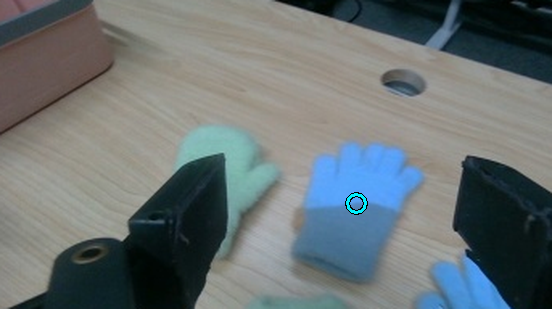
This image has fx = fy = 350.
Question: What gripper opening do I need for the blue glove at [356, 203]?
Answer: About 7.3 cm.

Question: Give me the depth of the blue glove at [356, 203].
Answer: About 26.5 cm.

